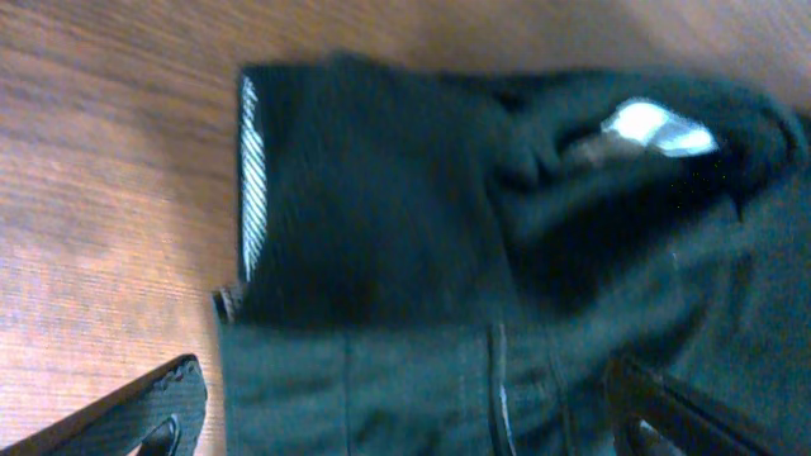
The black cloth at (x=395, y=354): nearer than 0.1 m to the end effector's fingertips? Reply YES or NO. YES.
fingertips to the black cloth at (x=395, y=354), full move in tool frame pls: Left by 0.003 m, down by 0.042 m and forward by 0.052 m.
